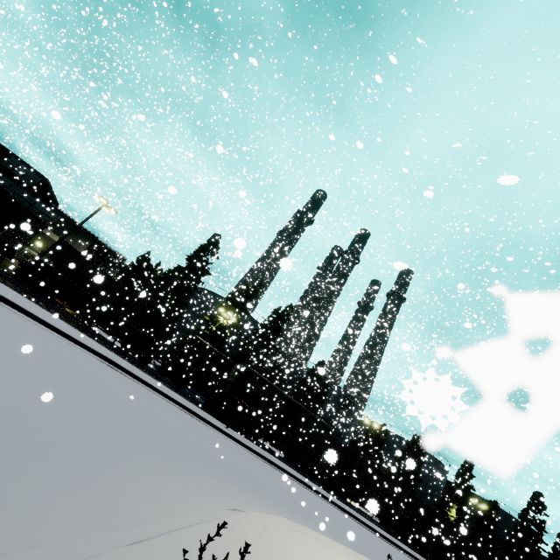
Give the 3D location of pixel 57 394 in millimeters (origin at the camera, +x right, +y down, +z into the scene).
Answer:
(-3852, 1975, 4844)

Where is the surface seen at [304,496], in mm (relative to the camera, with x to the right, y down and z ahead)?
(1191, 10719, 13859)

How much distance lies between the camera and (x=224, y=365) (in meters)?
28.6

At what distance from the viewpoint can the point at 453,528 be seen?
30234mm

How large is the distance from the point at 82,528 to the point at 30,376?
3.71 metres

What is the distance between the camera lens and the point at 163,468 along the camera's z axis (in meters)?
4.75

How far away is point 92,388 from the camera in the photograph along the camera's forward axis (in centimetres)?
693

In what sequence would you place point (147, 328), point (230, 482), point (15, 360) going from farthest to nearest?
point (147, 328)
point (230, 482)
point (15, 360)

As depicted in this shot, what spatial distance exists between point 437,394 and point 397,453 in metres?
4.51

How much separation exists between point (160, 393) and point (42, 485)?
14.1m

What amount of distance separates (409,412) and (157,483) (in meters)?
4.52

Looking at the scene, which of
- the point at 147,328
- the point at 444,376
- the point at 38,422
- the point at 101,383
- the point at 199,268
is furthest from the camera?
the point at 199,268

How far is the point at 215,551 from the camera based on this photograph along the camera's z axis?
8.20 feet

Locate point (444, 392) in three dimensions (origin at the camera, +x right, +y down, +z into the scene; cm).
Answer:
(52, 36, 90)

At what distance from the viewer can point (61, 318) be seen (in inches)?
702

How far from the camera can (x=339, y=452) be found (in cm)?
2752

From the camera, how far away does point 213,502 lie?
188 inches

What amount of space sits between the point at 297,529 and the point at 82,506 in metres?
4.57

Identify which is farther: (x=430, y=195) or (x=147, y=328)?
(x=147, y=328)

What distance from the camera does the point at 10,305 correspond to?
33.6 ft

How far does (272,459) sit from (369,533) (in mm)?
7309

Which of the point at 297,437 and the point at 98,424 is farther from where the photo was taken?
the point at 297,437

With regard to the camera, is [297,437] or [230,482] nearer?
[230,482]
